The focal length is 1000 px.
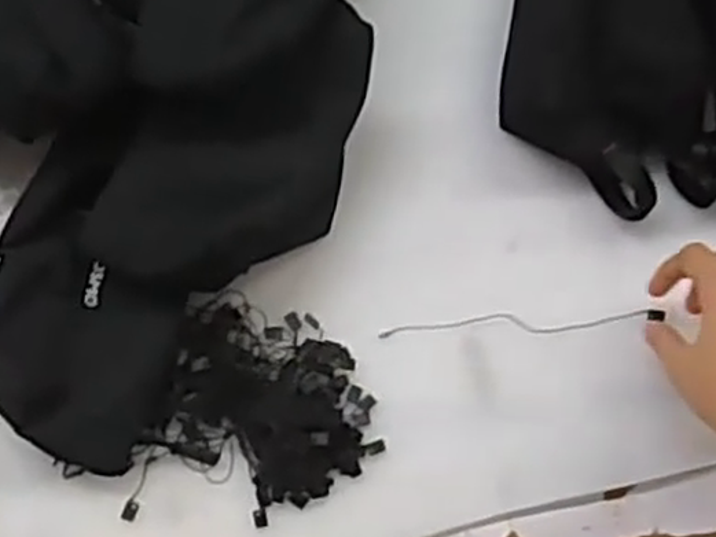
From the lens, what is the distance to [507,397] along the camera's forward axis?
579 mm

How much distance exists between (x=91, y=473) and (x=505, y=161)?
29.7 cm

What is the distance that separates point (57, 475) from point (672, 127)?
0.391m

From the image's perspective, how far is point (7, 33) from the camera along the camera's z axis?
0.498 metres

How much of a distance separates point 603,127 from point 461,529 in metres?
0.244

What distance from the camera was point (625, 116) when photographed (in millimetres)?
560

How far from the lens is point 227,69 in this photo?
0.503 metres

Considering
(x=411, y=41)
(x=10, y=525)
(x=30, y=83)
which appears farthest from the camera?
(x=411, y=41)

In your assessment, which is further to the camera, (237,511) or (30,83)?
(237,511)

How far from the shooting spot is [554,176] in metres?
0.604

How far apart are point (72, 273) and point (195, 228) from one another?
0.078 meters

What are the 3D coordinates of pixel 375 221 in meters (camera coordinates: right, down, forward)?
(0.011, -0.028, 0.593)

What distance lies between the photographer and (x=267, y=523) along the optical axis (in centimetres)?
55.2

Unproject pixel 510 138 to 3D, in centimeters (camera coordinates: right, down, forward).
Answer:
(9.2, -7.9, 60.4)

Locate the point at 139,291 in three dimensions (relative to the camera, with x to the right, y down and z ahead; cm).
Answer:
(-12.0, 1.3, 55.2)

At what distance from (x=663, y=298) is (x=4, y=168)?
0.383 m

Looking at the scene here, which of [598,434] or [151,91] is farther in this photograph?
[598,434]

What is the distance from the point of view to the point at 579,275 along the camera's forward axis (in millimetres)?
594

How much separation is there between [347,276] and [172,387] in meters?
0.118

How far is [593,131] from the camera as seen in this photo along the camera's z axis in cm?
57.6

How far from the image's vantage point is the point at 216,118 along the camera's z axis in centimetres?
50.8

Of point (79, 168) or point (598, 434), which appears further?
point (598, 434)

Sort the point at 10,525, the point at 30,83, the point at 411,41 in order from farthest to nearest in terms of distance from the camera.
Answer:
the point at 411,41 > the point at 10,525 > the point at 30,83
